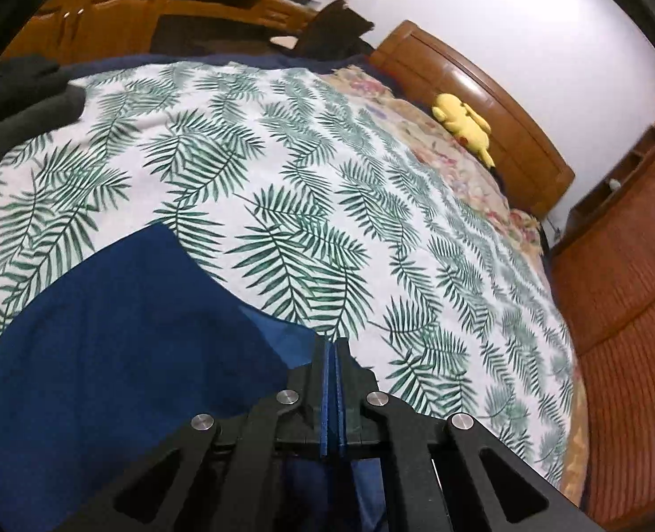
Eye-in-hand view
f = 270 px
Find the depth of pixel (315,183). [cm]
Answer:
About 37.5 cm.
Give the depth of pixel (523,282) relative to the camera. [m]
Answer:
Depth: 0.616 m.
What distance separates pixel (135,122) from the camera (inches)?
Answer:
It's about 10.2 in away.
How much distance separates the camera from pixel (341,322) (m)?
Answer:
Depth: 0.267 m.
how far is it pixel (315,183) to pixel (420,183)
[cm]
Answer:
About 34.3 cm, straight-line.
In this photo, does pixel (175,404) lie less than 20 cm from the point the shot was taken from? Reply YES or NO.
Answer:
YES.
